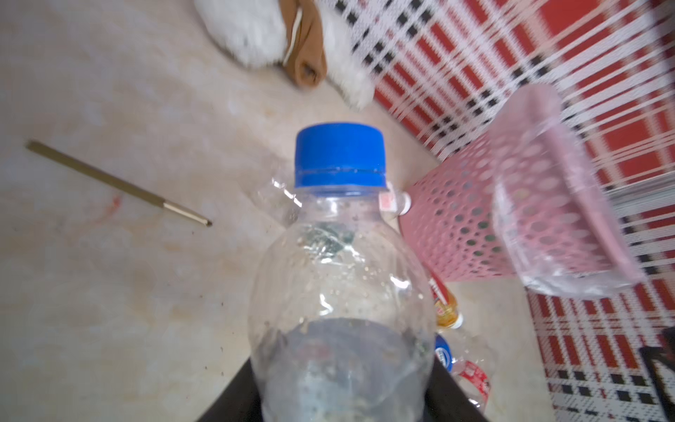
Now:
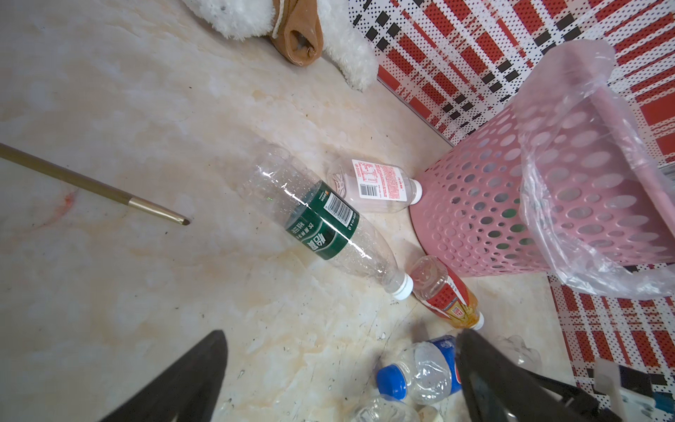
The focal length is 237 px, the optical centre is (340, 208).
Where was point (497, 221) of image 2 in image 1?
[473, 231]
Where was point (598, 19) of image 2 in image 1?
[565, 59]
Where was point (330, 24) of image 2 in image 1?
[334, 54]
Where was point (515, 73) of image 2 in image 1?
[493, 101]
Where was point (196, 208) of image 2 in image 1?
[217, 212]
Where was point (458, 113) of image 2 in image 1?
[444, 133]
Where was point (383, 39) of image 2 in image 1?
[378, 66]
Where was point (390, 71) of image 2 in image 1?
[384, 94]
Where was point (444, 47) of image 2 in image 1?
[433, 75]
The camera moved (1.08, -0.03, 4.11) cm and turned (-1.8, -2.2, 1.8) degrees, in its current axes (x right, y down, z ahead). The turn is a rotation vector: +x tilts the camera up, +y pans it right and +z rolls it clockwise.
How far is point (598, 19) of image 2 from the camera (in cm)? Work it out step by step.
Match in image 1: (565, 59)
Lens distortion: small, but non-square pixels can throw off triangulation
Depth by eye: about 41.1 cm
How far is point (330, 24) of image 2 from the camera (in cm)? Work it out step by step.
Match in image 1: (334, 54)
Lens distortion: small, but non-square pixels can throw off triangulation
Depth by eye: about 33.6 cm
